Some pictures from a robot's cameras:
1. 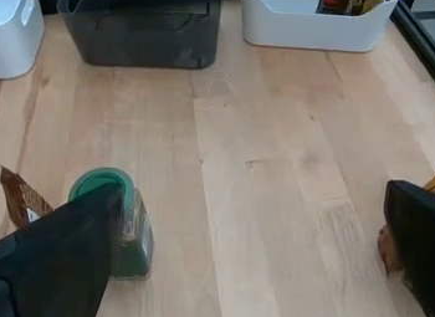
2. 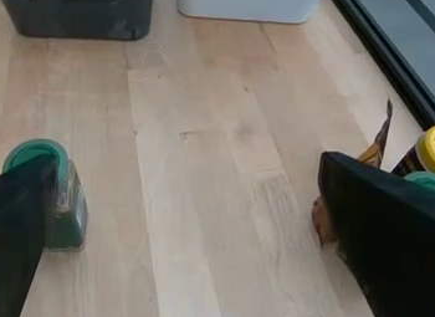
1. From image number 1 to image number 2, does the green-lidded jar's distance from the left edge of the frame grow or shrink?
shrink
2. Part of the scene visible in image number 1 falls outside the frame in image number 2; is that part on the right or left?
left
